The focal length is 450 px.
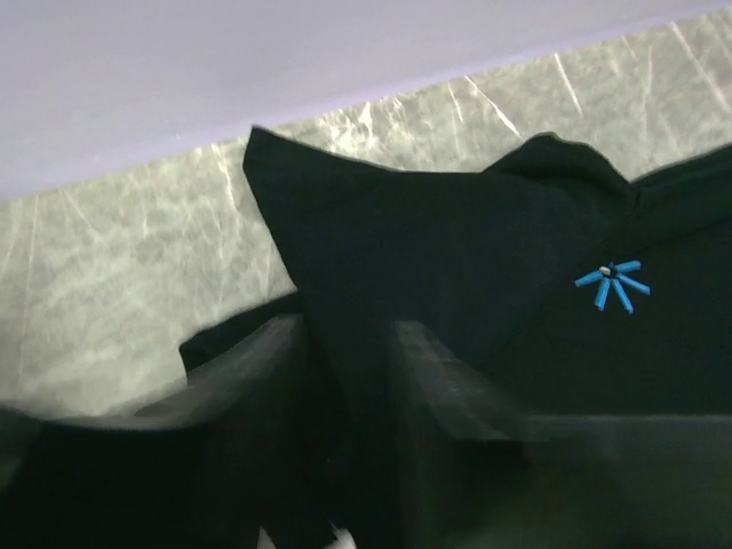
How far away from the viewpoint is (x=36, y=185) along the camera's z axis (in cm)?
24.1

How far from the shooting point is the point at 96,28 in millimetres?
193

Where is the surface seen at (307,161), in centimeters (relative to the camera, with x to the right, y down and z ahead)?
(-3.5, -7.1, 27.5)

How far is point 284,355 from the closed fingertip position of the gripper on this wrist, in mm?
35

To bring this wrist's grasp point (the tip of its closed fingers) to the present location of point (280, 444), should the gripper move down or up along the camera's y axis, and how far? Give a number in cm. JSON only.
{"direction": "down", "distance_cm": 2.6}

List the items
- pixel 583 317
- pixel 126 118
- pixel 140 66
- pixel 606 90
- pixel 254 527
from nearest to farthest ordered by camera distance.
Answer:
pixel 254 527 → pixel 140 66 → pixel 126 118 → pixel 583 317 → pixel 606 90

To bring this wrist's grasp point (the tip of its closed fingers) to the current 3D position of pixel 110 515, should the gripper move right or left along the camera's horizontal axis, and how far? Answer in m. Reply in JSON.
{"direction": "left", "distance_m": 0.021}

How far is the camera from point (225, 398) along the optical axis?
0.082 m

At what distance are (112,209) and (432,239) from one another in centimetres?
17.5

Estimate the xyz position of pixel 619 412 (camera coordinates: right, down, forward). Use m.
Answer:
(0.140, 0.074, 0.243)

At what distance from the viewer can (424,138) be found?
304mm

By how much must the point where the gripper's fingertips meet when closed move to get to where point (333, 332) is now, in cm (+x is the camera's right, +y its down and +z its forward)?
(-0.9, 1.0, 7.3)

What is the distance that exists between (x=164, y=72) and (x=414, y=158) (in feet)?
0.506

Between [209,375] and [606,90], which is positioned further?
[606,90]

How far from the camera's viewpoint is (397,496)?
0.659ft

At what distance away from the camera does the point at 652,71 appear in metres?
0.381

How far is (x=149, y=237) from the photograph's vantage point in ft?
0.791

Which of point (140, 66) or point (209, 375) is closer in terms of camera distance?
point (209, 375)

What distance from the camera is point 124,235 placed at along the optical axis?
23.9cm

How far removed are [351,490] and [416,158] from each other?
0.665ft

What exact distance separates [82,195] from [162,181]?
0.138 feet

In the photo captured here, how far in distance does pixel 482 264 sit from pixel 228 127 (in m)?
0.175

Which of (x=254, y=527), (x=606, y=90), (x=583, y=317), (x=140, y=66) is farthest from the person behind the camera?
(x=606, y=90)

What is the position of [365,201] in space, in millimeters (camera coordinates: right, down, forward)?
(1, -43, 254)

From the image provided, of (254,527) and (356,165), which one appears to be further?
(356,165)

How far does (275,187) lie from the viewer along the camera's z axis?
26.4 cm

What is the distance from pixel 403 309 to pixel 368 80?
0.561 ft
